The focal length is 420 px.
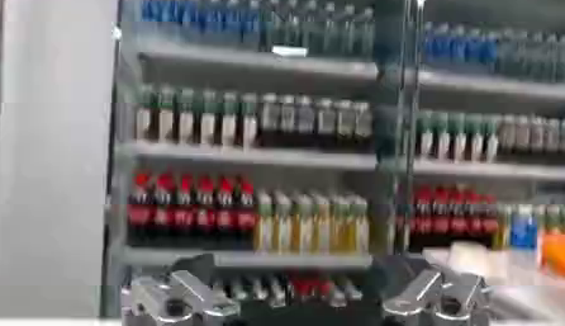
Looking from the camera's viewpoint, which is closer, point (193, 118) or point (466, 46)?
point (193, 118)

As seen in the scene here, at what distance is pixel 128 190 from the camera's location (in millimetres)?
1443

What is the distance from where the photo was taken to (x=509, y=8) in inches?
70.18

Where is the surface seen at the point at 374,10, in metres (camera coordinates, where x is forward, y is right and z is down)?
(1.643, 0.360, -0.598)

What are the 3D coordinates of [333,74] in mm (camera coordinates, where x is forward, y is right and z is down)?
(1576, 192, -334)

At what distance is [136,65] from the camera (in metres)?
1.505

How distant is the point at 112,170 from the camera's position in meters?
1.277

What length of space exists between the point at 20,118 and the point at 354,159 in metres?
1.471

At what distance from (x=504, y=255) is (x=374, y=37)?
36.03 inches

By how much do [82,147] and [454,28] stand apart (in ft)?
5.627

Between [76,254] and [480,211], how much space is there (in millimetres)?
1740

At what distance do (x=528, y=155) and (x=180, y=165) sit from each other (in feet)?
4.759

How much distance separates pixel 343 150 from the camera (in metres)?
1.590

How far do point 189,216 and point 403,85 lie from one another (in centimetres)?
86.0

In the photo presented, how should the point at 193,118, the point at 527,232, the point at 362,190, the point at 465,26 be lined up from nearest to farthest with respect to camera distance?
the point at 527,232 < the point at 193,118 < the point at 362,190 < the point at 465,26

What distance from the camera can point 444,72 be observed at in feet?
5.624

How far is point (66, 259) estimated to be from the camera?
73.22 inches

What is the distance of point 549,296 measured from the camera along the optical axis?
1040 millimetres

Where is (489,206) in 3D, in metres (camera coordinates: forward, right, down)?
(1.696, 0.834, 0.173)

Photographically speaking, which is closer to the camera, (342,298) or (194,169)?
(342,298)

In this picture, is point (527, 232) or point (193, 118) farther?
point (193, 118)

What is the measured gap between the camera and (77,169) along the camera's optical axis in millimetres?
1860

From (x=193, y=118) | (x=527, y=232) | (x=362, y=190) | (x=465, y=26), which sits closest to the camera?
(x=527, y=232)
